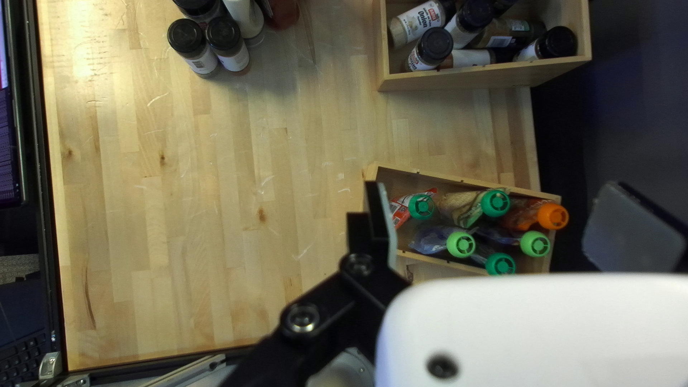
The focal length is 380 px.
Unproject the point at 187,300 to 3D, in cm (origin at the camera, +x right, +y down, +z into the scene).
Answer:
(-22.9, 17.3, 57.8)

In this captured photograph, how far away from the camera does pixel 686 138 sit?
21.49 inches

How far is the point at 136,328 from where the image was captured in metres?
0.571

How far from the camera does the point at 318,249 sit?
59.6 centimetres

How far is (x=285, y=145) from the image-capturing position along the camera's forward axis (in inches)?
23.42

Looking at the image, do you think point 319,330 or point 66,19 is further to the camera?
point 66,19

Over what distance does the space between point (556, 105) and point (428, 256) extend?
48.4cm

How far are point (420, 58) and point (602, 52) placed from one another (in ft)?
1.318

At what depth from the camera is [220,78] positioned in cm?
58.8

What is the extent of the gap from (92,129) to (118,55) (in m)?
0.120

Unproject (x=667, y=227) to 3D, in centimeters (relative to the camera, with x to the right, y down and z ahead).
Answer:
(10.4, 1.2, 11.8)

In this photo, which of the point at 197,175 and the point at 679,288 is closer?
the point at 679,288

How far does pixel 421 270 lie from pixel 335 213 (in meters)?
0.166

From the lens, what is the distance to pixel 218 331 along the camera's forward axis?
0.581 m

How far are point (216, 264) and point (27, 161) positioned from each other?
313mm

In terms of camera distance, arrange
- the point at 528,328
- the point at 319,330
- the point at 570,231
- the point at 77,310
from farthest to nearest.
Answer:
the point at 570,231
the point at 77,310
the point at 319,330
the point at 528,328

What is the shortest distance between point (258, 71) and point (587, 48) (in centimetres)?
46.9

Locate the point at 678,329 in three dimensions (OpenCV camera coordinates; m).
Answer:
(0.065, 0.027, 0.072)

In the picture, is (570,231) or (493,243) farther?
(570,231)

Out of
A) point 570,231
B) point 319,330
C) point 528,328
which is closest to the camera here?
point 528,328

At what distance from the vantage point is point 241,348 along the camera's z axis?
577 mm

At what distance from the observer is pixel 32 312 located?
560 millimetres

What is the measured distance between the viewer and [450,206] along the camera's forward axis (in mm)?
548
